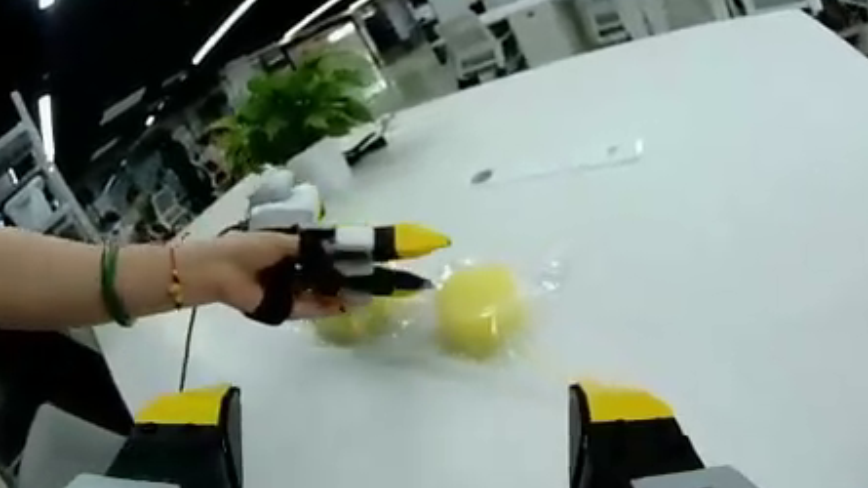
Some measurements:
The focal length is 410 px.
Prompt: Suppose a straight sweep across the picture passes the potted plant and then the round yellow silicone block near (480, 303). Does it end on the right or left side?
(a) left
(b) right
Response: b

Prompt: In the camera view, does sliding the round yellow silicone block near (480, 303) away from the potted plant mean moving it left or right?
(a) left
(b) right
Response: b

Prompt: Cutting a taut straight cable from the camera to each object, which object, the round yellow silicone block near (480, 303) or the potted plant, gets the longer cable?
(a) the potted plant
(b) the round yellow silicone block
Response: a

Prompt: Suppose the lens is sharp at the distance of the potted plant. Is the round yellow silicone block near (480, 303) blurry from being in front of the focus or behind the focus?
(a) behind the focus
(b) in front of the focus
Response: b

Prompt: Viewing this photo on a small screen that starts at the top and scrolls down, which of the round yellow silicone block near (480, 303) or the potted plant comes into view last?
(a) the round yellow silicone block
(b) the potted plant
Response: a

